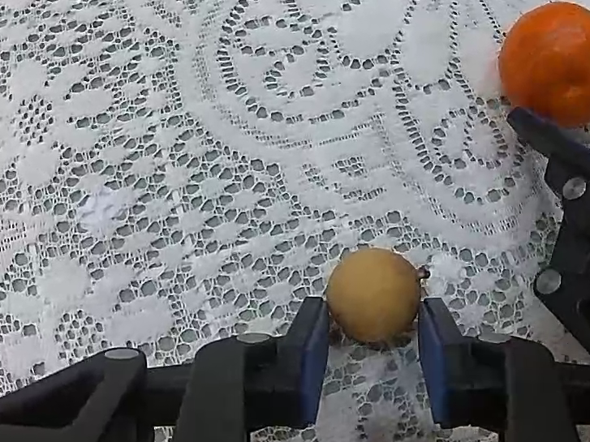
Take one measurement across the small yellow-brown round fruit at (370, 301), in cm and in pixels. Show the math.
Actual span ~ 2.6 cm
Edges: (359, 343), (386, 248)
Span in pixels = sqrt((386 - 359)**2 + (343 - 248)**2) = 99 px
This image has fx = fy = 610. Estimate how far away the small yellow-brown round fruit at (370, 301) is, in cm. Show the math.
Distance = focal length * actual span / span in pixels = 610 * 2.6 / 99 = 16.0 cm
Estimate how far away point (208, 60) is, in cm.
19.7
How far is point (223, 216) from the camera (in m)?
0.176
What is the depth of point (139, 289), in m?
0.160
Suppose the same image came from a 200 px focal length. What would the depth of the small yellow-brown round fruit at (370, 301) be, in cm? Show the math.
Distance = focal length * actual span / span in pixels = 200 * 2.6 / 99 = 5.3 cm
